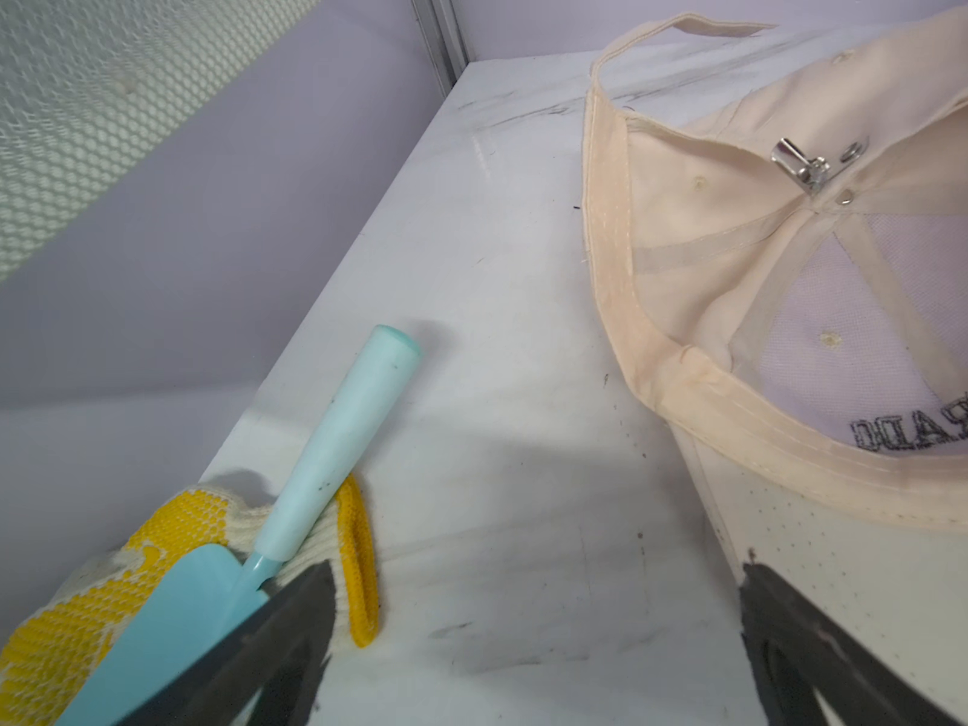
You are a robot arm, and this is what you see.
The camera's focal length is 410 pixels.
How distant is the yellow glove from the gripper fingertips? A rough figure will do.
The fingertips are 8 inches from the yellow glove.
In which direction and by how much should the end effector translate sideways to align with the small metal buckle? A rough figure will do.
4 inches to the right to line up with the small metal buckle.
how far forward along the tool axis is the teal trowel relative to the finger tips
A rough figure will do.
3 inches.
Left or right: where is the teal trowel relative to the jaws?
Hmm, left.
